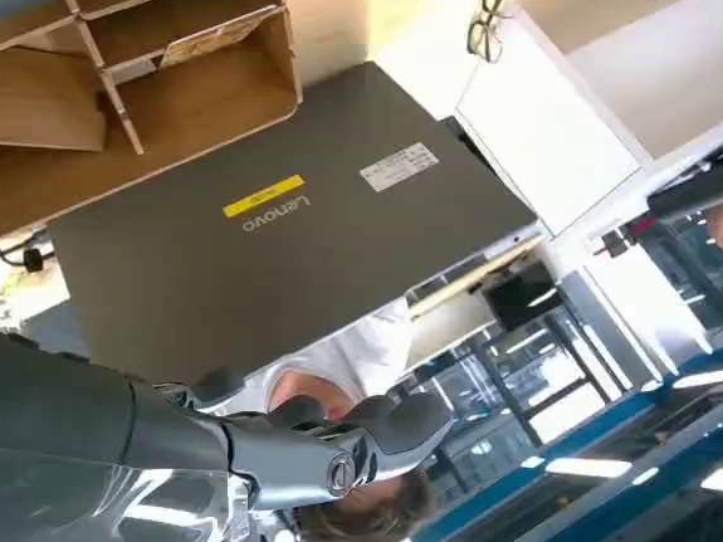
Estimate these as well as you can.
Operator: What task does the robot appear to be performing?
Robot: Reaching towards a laptop-like device
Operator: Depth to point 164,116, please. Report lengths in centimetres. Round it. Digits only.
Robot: 30
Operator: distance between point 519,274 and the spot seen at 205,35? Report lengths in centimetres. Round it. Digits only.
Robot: 312
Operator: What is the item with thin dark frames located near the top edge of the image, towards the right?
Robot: It is a pair of eyeglasses.
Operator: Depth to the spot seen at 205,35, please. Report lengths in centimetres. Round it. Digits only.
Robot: 26
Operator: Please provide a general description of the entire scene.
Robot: A dark robotic hand extends near a large, flat grey Lenovo device bearing a yellow label and a white sticker. A wooden compartmented organiser and a pair of eyeglasses are visible nearby, and a person in a white top is partly hidden behind the device. The tilted view also shows a bright indoor space with glass panels and overhead lights.
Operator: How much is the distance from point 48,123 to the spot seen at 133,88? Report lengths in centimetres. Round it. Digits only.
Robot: 6
